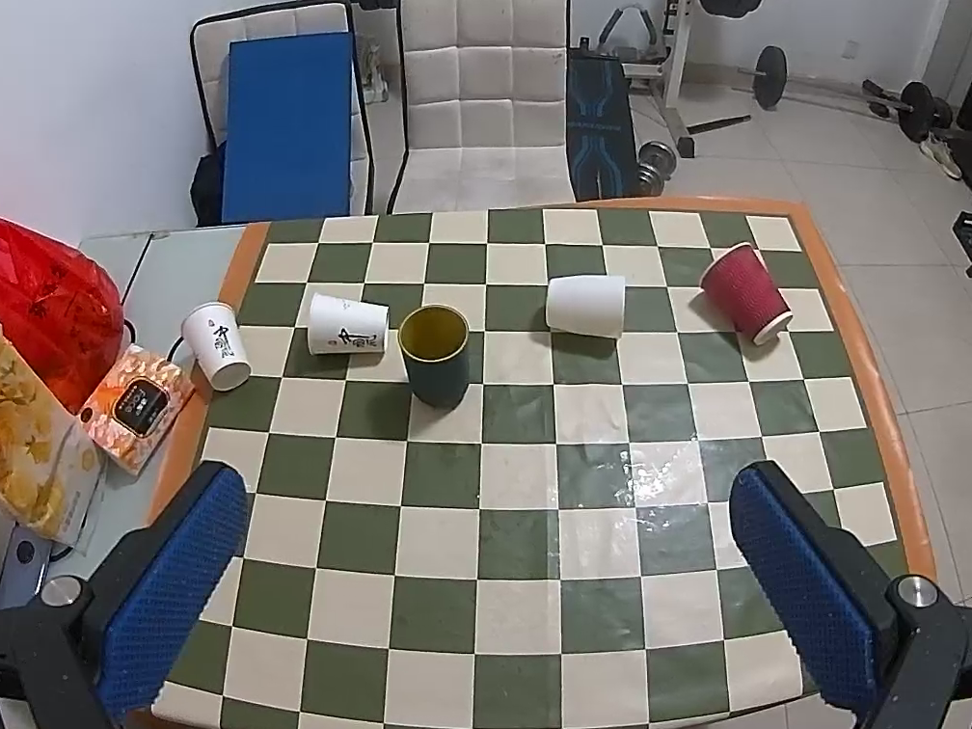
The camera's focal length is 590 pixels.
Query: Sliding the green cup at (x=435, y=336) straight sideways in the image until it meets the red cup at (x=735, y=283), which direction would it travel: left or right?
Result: Right.
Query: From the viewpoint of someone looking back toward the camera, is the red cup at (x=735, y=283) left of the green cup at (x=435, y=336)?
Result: Yes.
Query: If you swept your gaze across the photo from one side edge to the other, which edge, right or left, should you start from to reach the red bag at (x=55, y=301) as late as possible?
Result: Right.
